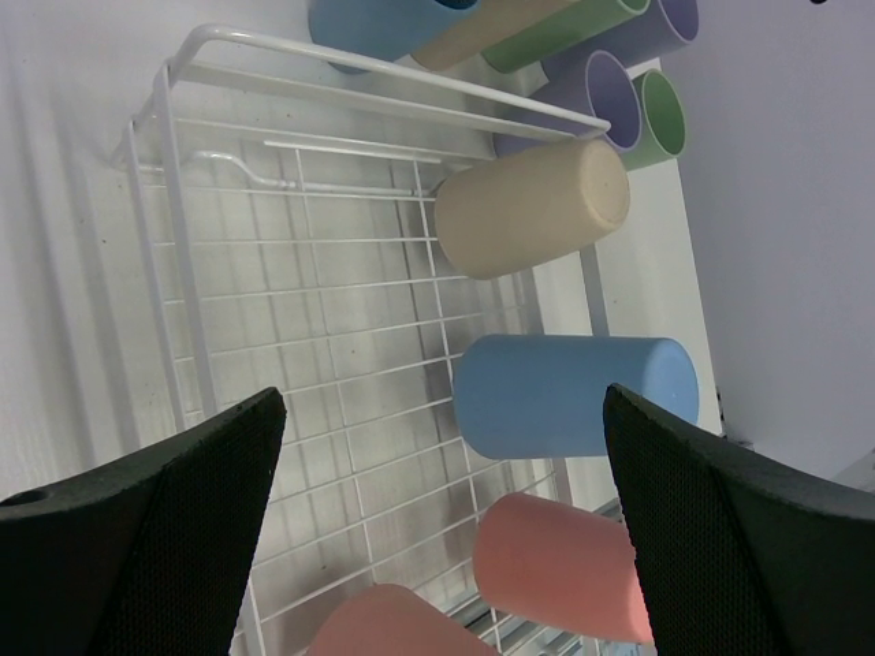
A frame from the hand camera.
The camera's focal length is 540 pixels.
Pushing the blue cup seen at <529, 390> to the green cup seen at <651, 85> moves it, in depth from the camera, farther
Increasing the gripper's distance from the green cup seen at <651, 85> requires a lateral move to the left.
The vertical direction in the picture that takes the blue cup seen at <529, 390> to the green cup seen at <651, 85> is up.
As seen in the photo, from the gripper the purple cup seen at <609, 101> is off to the right.
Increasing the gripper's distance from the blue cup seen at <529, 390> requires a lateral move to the left.
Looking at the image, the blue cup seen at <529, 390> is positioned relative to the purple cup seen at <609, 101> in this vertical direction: down.
